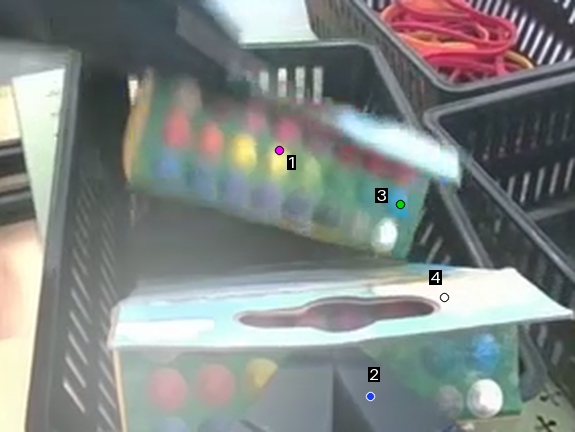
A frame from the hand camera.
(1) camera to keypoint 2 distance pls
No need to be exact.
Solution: 0.08 meters
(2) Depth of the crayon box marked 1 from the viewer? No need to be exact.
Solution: 0.15 meters
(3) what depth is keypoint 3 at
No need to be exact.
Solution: 0.16 meters
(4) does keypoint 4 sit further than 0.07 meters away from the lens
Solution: Yep
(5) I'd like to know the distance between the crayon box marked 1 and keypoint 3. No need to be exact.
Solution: 0.03 meters
